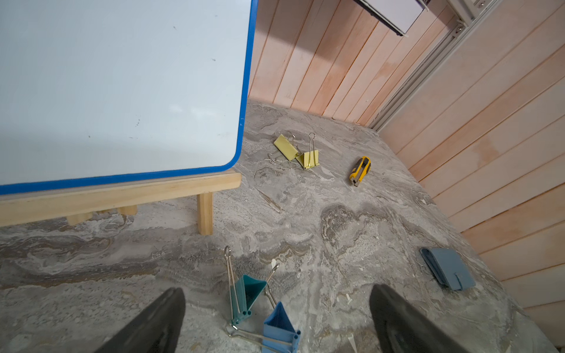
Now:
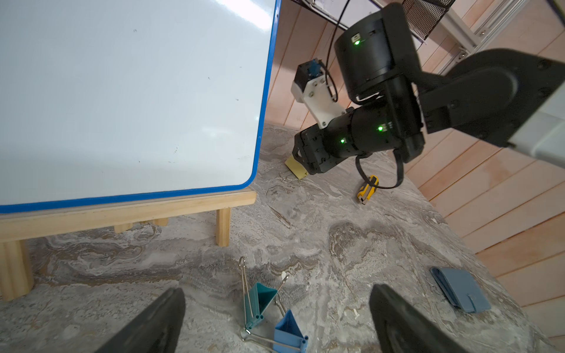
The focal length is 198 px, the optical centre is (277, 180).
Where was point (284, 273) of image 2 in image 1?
[274, 260]
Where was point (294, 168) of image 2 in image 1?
[283, 149]
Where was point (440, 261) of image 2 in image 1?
[429, 242]
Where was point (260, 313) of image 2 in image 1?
[248, 309]
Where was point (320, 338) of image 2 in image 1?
[313, 326]
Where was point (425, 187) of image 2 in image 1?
[415, 168]
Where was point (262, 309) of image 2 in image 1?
[250, 304]
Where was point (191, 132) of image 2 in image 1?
[156, 100]
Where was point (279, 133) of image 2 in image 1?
[268, 111]
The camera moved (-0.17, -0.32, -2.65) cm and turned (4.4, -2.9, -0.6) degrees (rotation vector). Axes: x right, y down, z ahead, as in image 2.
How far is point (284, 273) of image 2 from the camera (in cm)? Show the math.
Match in image 1: (274, 260)
Lens distortion: small, but non-square pixels can throw off triangulation
Depth ≈ 27.7 cm
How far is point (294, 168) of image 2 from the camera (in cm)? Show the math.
Match in image 1: (283, 149)
Lens distortion: small
With the camera's turn undone = (283, 149) rotated by (-4.4, 2.9, 0.6) degrees = (293, 164)
Shift in y = 164 - 168 = -4 px, too small to triangulate
Depth ≈ 42.1 cm
